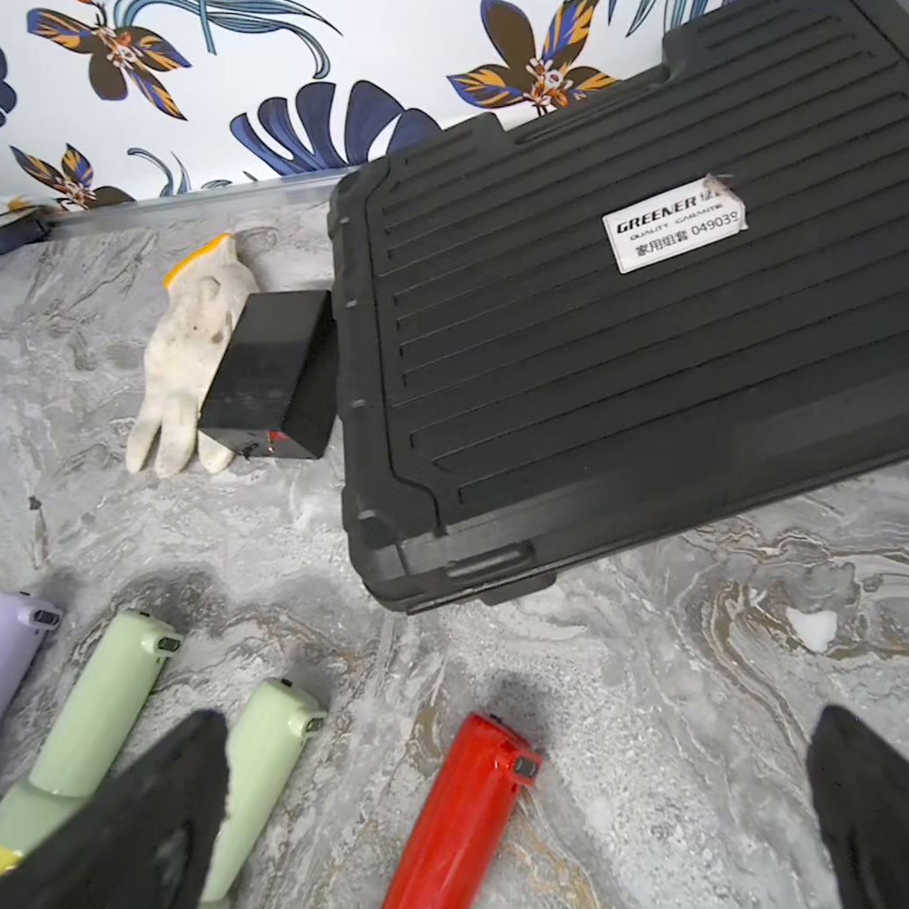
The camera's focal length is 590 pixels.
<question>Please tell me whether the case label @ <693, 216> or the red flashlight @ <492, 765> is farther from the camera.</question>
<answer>case label</answer>
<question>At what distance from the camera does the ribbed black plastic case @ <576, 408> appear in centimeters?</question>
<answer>27.3</answer>
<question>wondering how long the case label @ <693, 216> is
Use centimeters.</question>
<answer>6.6</answer>
